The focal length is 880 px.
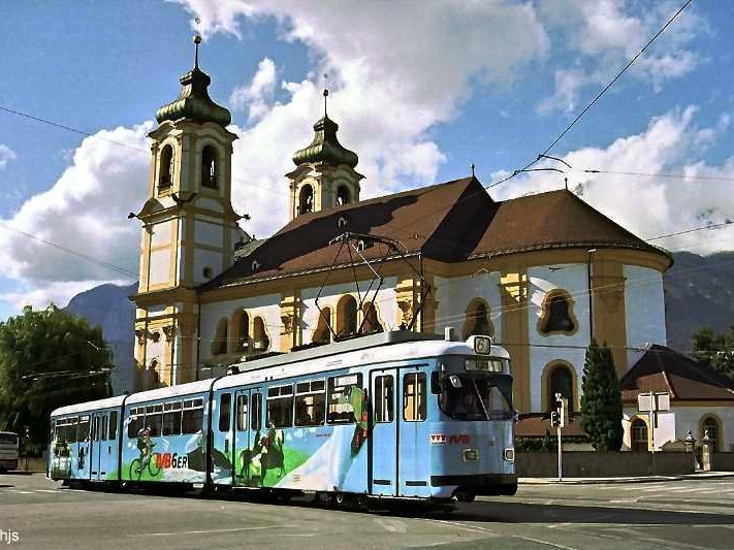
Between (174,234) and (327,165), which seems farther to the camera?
(327,165)

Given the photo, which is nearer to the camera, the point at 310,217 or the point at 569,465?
the point at 569,465

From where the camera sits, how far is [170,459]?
23.8m

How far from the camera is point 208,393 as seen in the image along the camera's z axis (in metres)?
22.3

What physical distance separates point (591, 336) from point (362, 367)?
84.7 feet

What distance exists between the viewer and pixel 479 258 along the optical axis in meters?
42.8

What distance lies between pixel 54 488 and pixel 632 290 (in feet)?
87.1

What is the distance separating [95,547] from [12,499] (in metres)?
11.6

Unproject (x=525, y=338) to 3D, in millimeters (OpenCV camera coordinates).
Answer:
(7450, 2998, 41145)

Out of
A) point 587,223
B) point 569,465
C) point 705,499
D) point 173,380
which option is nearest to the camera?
point 705,499

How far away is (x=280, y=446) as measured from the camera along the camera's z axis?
743 inches

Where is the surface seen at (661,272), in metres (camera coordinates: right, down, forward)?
(14.52, -0.10, 43.20)

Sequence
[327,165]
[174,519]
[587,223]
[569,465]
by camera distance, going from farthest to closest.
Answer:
[327,165], [587,223], [569,465], [174,519]

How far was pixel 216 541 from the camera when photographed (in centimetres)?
1171

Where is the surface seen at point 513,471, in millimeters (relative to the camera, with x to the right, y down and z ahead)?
(2577, 3447, 15437)

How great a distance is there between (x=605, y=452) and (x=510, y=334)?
8.60 metres

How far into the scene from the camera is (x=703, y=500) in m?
19.9

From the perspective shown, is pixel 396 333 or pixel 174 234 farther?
pixel 174 234

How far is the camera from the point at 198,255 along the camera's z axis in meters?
54.2

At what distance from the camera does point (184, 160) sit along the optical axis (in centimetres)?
5423

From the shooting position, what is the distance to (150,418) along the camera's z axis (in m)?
25.3

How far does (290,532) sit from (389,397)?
151 inches

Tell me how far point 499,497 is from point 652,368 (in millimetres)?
20318
